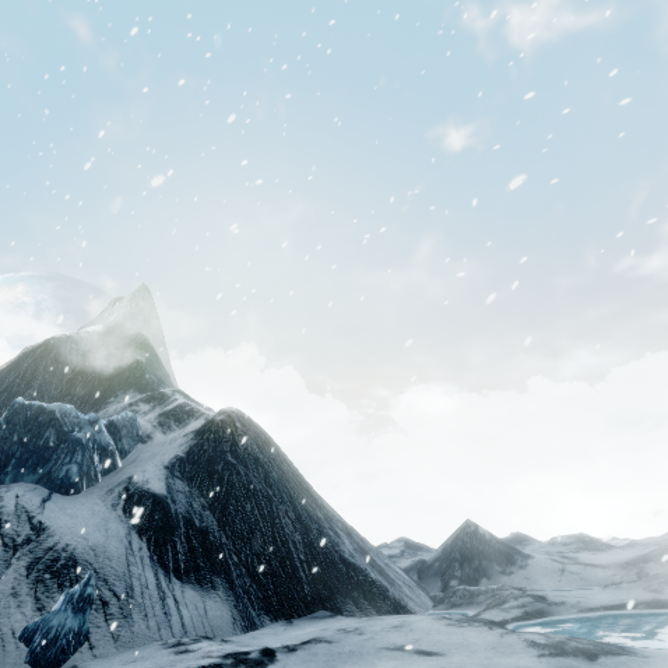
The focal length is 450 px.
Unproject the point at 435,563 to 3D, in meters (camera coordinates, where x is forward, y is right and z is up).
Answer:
(28.25, 6.51, -15.08)

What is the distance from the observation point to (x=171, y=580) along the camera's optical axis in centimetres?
1407

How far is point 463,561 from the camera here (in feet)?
87.8

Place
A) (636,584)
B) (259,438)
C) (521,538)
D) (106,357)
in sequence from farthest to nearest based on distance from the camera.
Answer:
(521,538)
(106,357)
(259,438)
(636,584)

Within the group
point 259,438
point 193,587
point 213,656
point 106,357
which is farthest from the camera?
point 106,357

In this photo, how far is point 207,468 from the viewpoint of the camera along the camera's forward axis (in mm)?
19938

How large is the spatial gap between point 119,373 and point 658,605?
36386 millimetres

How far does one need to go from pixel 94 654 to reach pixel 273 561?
7.50m

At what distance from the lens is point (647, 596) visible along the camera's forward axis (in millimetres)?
15156

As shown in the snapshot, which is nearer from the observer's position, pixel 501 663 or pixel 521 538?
pixel 501 663

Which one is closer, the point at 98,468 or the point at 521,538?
the point at 98,468

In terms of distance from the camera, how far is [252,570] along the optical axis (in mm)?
16082

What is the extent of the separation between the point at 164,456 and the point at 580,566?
22986 millimetres

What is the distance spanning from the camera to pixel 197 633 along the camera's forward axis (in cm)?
1220

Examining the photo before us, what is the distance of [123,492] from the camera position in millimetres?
17425

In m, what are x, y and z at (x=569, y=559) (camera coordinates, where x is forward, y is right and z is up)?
(25.80, 13.68, -13.34)

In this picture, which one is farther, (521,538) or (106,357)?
(521,538)

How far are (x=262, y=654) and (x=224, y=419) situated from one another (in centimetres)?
1442

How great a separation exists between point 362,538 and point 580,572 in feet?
39.2

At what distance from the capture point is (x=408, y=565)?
30.1 meters

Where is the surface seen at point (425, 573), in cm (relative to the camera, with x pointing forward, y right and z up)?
(2792, 583, -1556)

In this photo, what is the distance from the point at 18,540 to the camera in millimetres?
13637

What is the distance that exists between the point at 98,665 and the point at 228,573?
19.5 feet
